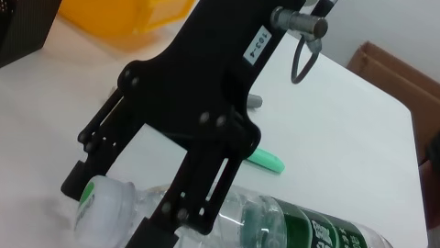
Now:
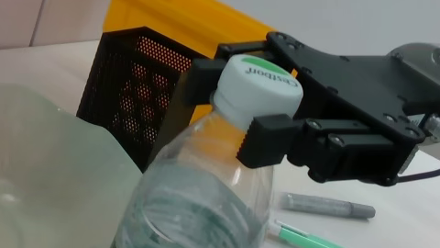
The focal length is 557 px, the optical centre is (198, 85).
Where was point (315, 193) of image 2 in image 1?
hidden
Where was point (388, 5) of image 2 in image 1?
out of view
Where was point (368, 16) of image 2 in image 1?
out of view
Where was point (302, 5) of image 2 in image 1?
out of view
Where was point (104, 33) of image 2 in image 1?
out of view
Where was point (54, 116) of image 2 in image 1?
out of view
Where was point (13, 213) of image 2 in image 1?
out of view
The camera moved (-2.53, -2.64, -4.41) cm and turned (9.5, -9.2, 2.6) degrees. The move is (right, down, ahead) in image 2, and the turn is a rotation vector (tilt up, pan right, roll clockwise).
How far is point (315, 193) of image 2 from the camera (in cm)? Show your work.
Match in image 1: hidden, so can't triangulate
Estimated depth ≈ 57.8 cm
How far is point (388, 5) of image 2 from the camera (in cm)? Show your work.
Match in image 1: out of view, so can't triangulate
Estimated depth ≈ 88.8 cm
